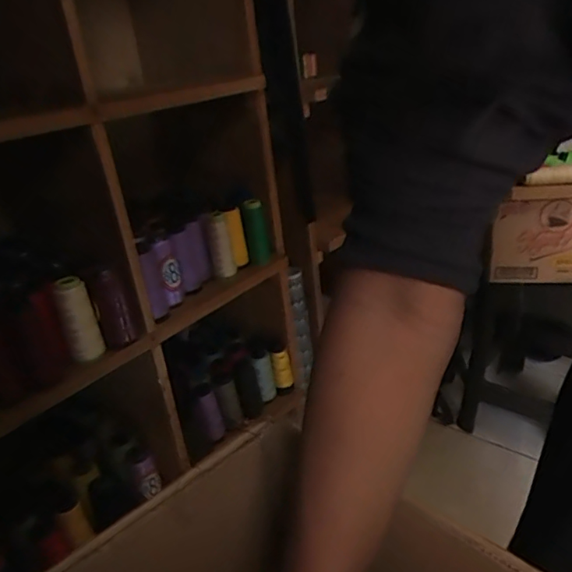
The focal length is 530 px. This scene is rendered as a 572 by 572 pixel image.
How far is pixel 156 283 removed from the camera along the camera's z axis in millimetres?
791

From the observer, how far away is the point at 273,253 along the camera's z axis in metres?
1.004

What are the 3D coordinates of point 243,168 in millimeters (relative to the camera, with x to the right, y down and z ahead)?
(-80, -222, 998)

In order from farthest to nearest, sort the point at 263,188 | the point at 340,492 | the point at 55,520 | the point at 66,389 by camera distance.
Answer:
the point at 263,188
the point at 55,520
the point at 66,389
the point at 340,492

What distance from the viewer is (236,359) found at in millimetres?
1071

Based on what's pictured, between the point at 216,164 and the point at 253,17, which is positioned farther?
the point at 216,164

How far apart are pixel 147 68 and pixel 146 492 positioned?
775 mm

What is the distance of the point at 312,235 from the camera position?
1.082 metres

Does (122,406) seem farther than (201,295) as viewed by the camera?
Yes

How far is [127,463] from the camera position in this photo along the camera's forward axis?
83.0cm

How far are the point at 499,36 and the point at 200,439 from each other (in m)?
0.884

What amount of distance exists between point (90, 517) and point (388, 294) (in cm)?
69.3

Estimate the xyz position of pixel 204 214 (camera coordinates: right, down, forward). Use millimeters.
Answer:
(-146, -128, 945)

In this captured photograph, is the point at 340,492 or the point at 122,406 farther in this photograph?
the point at 122,406

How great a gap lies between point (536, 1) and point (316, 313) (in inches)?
38.13

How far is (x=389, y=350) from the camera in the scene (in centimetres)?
28.7

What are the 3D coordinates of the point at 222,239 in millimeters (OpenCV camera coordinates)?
(-109, -80, 908)

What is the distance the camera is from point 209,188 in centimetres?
97.3

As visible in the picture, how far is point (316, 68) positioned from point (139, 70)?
43.9cm

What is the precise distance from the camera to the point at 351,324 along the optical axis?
0.290 metres

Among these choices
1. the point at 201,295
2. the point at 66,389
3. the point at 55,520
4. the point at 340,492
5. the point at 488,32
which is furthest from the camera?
the point at 201,295

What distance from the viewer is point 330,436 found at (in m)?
0.291

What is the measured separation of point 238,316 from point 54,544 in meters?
0.541
